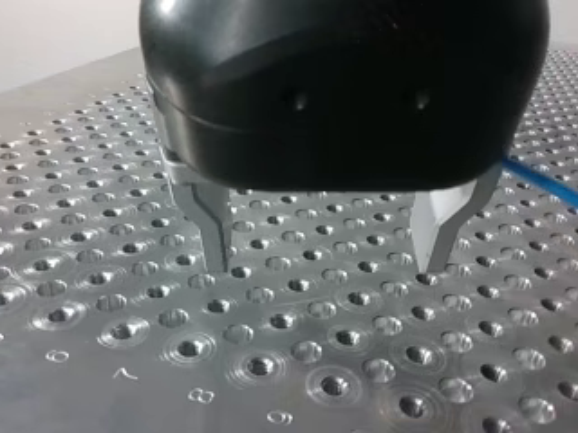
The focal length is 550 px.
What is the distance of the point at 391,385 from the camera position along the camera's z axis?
141 millimetres

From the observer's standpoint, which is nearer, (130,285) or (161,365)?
(161,365)

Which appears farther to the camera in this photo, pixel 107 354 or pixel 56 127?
pixel 56 127

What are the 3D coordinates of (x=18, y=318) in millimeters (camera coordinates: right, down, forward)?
(-76, 29, 154)

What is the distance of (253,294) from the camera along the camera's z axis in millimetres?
172

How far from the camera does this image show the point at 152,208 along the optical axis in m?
0.221

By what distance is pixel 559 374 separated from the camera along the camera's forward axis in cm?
15.0

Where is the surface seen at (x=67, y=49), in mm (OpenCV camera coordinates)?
(-544, -410, 1363)

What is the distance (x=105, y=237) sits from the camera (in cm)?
19.6

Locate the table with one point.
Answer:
[31, 224]

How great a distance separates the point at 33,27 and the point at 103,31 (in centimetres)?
20.0

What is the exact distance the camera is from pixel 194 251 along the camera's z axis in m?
0.192

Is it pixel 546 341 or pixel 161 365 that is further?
pixel 546 341

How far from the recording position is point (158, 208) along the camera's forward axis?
219 mm

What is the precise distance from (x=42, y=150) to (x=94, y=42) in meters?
1.192

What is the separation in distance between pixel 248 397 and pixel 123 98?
0.258m

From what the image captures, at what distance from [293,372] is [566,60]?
538mm

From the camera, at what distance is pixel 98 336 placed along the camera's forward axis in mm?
149
